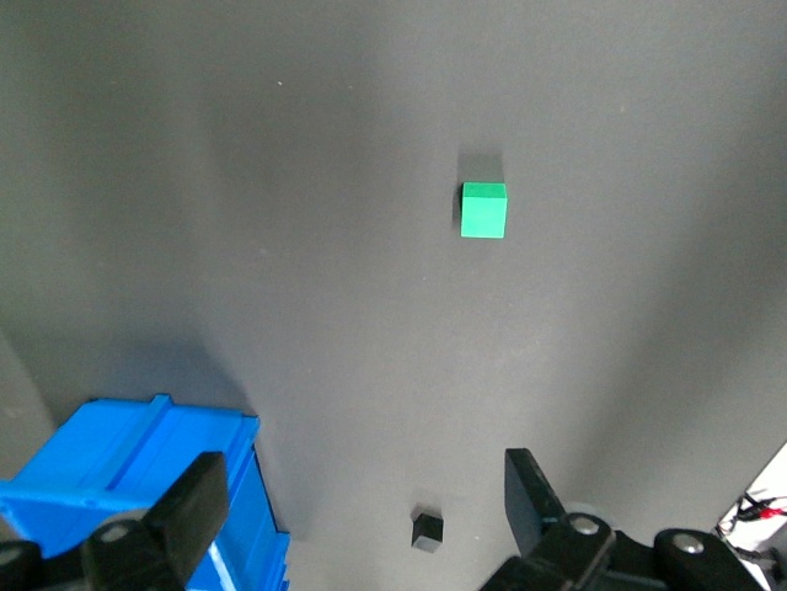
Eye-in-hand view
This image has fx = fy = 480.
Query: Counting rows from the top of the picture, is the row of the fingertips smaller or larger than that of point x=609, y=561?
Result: smaller
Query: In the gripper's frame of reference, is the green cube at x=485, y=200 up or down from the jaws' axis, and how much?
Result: up 4.9 inches
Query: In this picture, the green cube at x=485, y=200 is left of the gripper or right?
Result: right
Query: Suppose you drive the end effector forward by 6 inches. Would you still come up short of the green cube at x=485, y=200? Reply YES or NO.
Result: YES
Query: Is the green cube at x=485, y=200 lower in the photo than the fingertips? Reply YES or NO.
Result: NO
